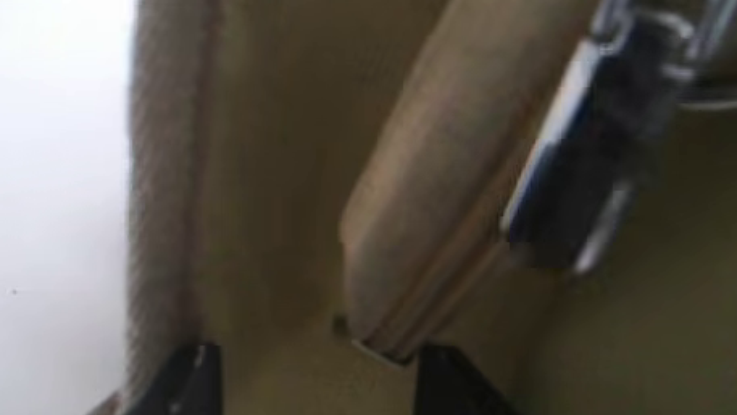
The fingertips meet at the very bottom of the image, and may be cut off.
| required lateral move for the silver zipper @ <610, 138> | Right. |
